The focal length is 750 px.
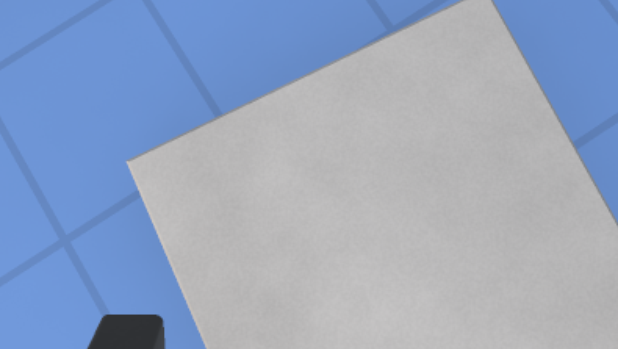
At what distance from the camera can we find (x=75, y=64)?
21.6cm

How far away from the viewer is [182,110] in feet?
0.698

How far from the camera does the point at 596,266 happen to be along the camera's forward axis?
180mm

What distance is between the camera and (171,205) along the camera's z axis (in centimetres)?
18.8

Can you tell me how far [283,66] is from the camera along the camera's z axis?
0.212 meters

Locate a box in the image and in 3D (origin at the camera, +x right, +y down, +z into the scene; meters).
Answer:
(398, 257), at (0.022, 0.020, 0.183)
